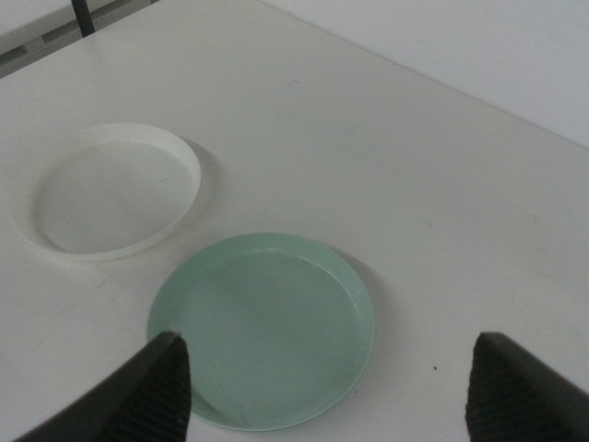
What's the approach-axis offset to the mint bowl located at (260,325) from the fingertips in cm? Leave out the unit. 30.6
Would you say the mint bowl located at (260,325) is left or right of the gripper? left
